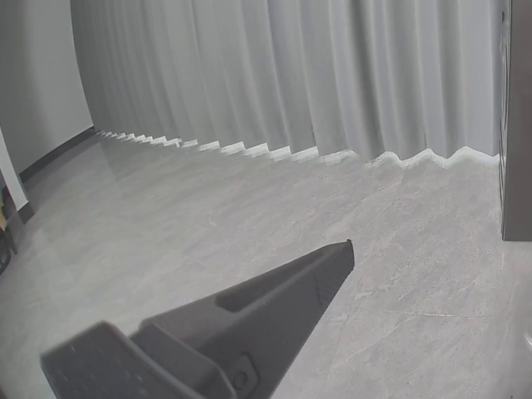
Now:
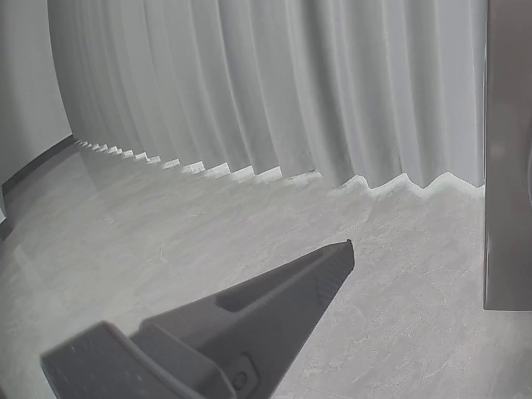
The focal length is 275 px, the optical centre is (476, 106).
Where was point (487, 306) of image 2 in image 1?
[506, 239]
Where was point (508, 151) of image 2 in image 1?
[523, 100]
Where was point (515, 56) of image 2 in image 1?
[527, 38]
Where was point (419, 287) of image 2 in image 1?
[449, 228]
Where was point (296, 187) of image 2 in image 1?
[332, 162]
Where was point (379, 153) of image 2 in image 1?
[409, 129]
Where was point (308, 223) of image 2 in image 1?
[349, 187]
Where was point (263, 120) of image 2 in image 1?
[306, 102]
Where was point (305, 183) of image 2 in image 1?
[340, 159]
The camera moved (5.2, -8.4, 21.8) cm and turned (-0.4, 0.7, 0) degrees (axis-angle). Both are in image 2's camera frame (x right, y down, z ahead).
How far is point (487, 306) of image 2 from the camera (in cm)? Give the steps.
In image 1: (506, 239)
Lens distortion: too large to triangulate
Estimated depth ≈ 56.1 cm
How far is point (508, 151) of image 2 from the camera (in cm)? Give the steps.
In image 1: (523, 100)
Lens distortion: small
Without the rotation = (523, 100) rotated by (0.4, -0.7, 0) degrees = (520, 98)
Disparity in y = 98 - 151 = -53 px
Pixels from centre = 98 - 106 = -8 px
Depth = (focal length * move down - pixels from centre * move ahead) / disparity = (275 * (-8.4) - (-8) * 21.8) / (-53) = (-2310 - (-174.4)) / (-53) = -2135.6 / (-53) = 40.3 cm
